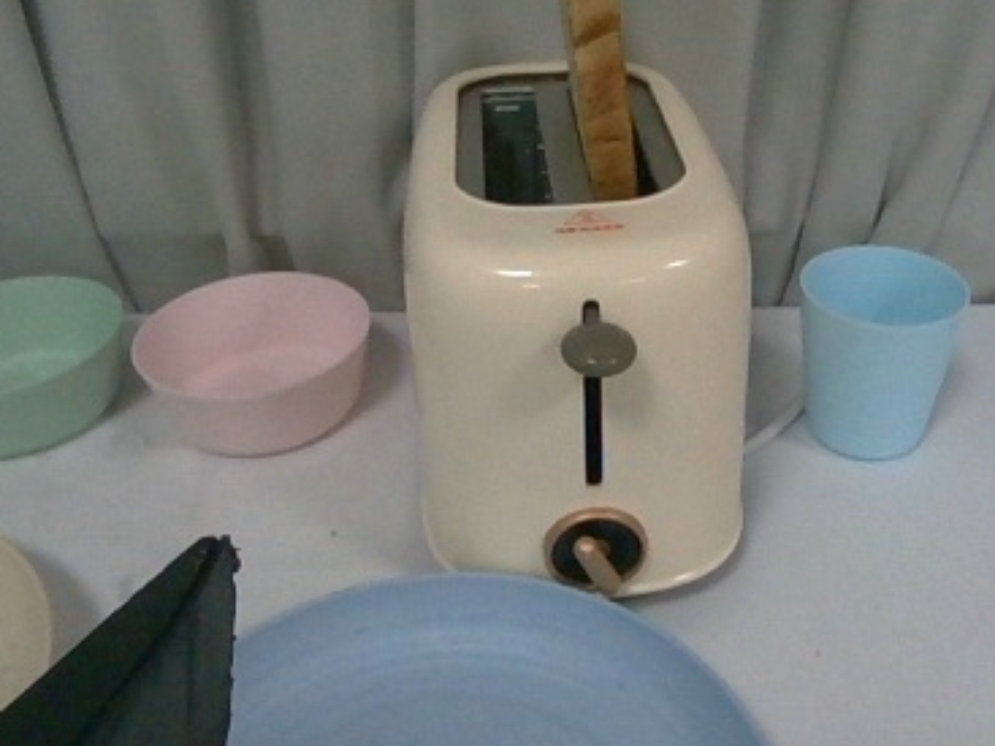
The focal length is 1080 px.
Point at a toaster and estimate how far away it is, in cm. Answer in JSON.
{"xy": [578, 326], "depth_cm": 35.9}
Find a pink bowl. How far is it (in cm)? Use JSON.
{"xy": [253, 362], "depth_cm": 58.8}
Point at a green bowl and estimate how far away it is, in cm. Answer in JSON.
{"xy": [23, 356], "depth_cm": 58.7}
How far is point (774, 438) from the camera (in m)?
0.54
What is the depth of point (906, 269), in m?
0.53
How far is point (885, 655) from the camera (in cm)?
42.0
